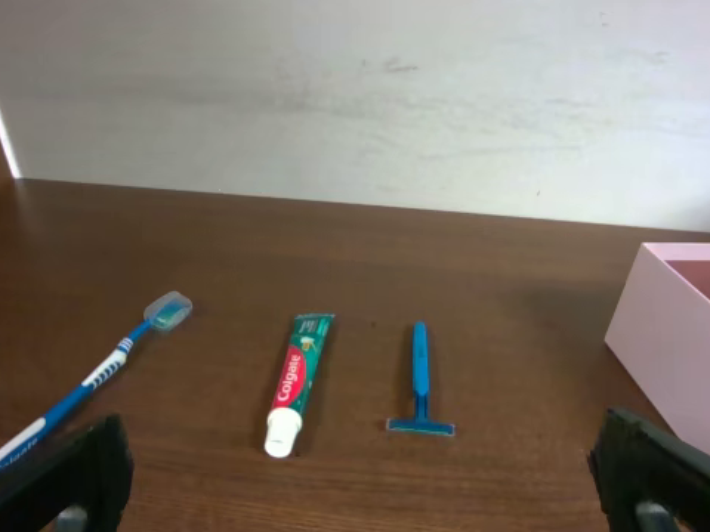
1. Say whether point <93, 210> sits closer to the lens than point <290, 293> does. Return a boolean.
False
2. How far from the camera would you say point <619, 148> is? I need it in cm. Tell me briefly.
Along the camera's viewing axis, point <619, 148> is 55.5 centimetres out.
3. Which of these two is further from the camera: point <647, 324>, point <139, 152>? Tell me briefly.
Depth comparison of point <647, 324> and point <139, 152>: the farther is point <139, 152>.
